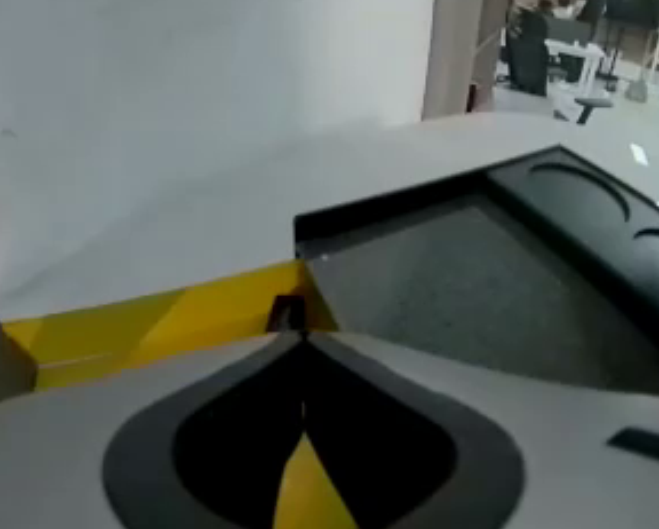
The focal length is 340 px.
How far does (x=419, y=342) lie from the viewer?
166mm

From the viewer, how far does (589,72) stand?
2.574 metres

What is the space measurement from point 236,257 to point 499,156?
348 millimetres

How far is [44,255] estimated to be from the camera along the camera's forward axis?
247 mm

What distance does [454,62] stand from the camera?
0.856 metres

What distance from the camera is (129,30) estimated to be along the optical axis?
212 mm

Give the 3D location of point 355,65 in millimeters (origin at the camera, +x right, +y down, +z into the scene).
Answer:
(53, -352, 548)

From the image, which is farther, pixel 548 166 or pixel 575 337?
pixel 548 166

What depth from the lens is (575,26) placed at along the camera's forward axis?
235.8 cm

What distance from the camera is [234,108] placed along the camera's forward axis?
0.359 meters

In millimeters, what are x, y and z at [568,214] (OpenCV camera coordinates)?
(160, -25, 209)

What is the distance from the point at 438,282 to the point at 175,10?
310 mm

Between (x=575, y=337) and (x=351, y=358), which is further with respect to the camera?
(x=575, y=337)

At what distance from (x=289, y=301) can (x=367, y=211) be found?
2.96 inches

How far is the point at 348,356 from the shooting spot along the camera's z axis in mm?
107

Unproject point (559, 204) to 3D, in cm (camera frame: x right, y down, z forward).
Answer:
(15.9, -3.3, 21.6)

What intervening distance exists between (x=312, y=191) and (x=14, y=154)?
27.2 cm

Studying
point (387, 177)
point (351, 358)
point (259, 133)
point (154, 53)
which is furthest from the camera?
point (259, 133)

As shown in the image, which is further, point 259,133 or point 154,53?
point 259,133

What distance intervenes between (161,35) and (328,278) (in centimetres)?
25.8

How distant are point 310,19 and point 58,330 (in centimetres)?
46.0

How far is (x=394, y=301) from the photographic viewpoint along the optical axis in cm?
18.2

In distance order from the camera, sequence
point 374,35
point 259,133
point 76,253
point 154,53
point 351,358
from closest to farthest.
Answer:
point 351,358, point 154,53, point 76,253, point 259,133, point 374,35
